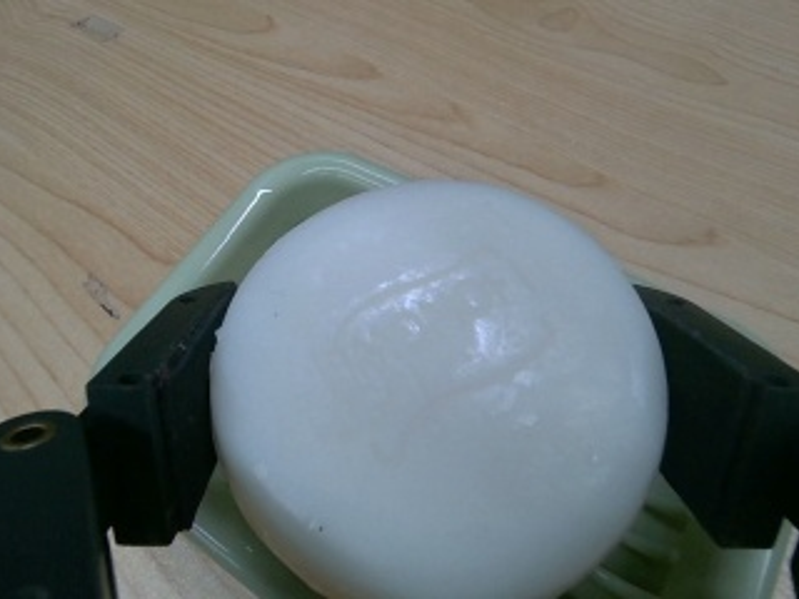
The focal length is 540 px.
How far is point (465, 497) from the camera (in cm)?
6.4
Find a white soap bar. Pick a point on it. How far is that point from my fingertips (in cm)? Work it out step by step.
Where the fingertips would meet: pixel (421, 330), depth ≈ 11.2 cm
White soap bar: pixel (440, 380), depth ≈ 6.9 cm
Ahead = object depth - fingertip depth = 6.9 - 11.2 = -4.3 cm
Right of the fingertips ≈ -0.1 cm
Down from the fingertips ≈ 0.4 cm
Distance = √(ahead² + right² + down²) = √((-4.3)² + (-0.1)² + 0.4²) = 4.3 cm
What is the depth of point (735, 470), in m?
0.068
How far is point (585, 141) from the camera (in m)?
0.165
